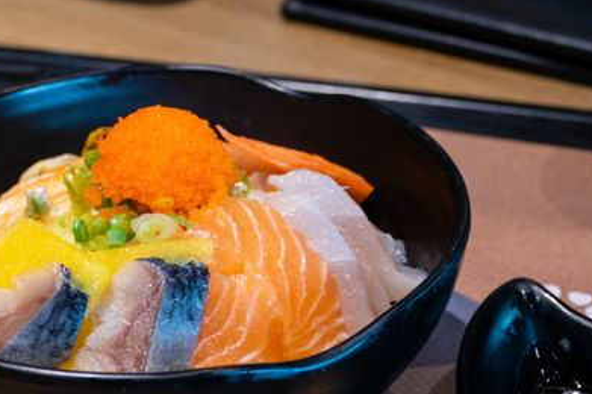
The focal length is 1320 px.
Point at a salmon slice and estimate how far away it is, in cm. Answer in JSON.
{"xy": [264, 290], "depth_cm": 33.9}
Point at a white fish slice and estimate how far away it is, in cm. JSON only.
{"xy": [356, 235], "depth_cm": 36.9}
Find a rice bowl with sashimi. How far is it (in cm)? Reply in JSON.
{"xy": [165, 256], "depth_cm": 33.4}
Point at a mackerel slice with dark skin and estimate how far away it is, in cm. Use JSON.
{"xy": [26, 318], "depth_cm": 32.2}
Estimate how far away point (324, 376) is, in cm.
30.5
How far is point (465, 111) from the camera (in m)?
0.523
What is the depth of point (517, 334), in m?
0.370
